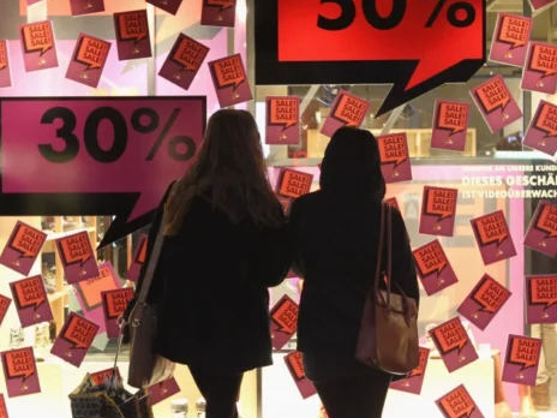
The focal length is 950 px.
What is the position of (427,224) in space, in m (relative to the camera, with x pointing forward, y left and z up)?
(4.19, -0.66, -0.07)

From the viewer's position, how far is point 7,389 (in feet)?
13.7

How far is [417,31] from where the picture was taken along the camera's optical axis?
13.3ft

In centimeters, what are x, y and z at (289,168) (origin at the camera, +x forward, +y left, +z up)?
(418, -5, 18)

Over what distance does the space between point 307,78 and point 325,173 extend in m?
0.97

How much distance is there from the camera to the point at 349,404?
3.16m

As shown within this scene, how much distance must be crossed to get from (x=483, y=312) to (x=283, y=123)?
1.21 m

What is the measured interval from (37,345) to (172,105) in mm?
1225

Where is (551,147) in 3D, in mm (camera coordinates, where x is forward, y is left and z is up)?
(4089, -1170, 265)

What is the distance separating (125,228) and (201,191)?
97 cm

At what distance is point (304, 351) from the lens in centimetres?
321

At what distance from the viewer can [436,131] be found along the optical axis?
163 inches

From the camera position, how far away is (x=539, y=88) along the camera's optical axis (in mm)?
4071

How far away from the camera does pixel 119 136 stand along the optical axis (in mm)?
4030

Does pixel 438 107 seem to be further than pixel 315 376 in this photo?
Yes

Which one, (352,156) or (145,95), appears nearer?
(352,156)

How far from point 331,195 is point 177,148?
1.07 m

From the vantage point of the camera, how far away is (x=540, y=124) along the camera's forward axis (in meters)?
4.08

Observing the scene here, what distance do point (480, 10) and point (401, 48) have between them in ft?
1.22

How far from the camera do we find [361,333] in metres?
3.07

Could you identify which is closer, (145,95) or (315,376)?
(315,376)
